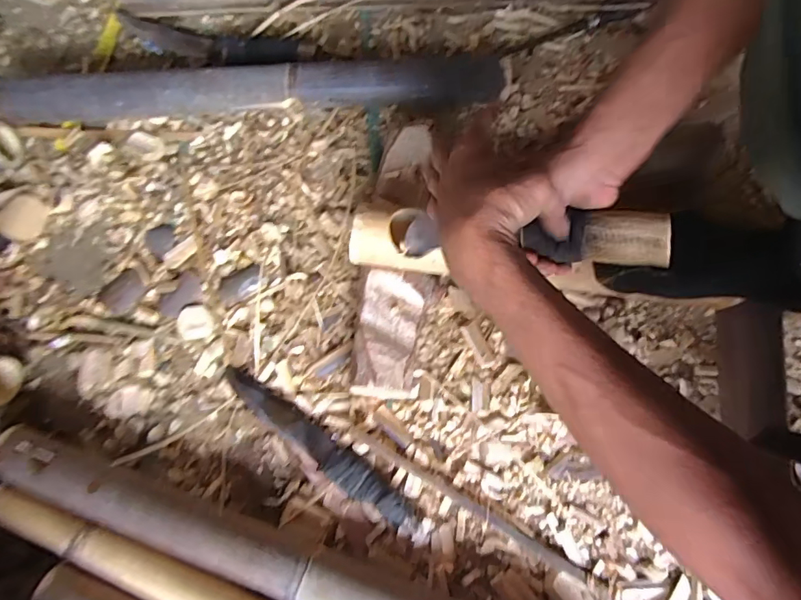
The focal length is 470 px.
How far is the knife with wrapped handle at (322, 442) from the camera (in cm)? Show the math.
Edges: (226, 368), (418, 531)
Actual span ~ 28.1 cm
Apparent span = sqrt((418 - 226)**2 + (531 - 368)**2) = 252 px
Depth = focal length * actual span / apparent span = 470 * 28.1 / 252 = 52.4 cm
